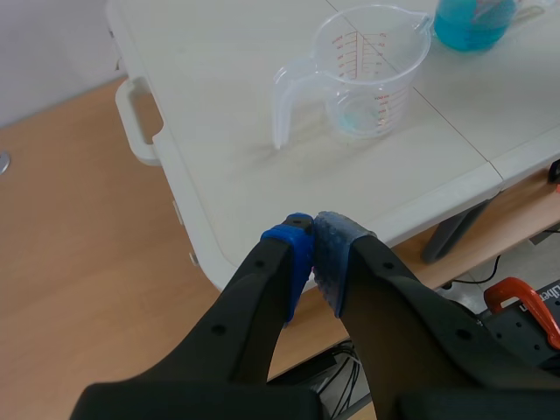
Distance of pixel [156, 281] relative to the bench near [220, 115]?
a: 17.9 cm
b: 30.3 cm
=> b
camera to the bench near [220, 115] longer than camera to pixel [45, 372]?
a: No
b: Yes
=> a
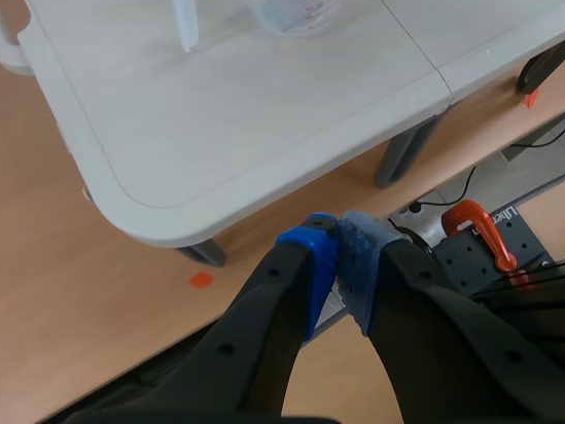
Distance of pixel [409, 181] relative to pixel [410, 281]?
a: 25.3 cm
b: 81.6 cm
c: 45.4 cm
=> c
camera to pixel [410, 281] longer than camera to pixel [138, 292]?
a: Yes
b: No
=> b
